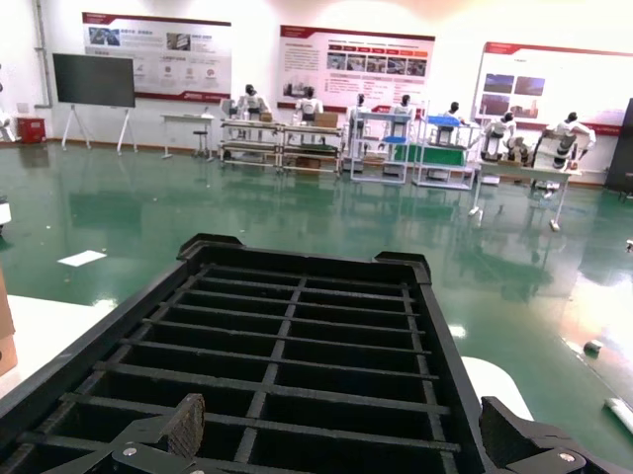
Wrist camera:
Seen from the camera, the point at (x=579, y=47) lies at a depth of 546.5 cm.
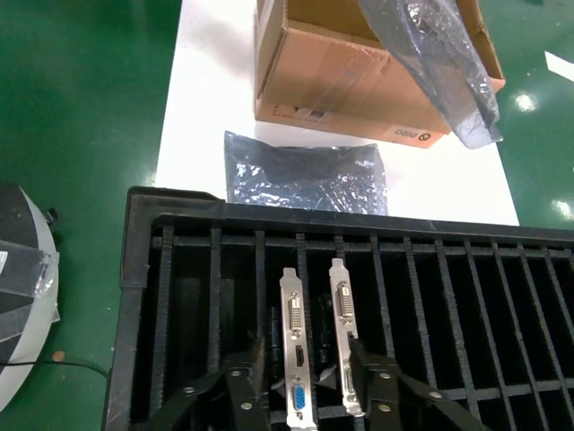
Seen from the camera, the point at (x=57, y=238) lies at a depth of 101.0 cm.
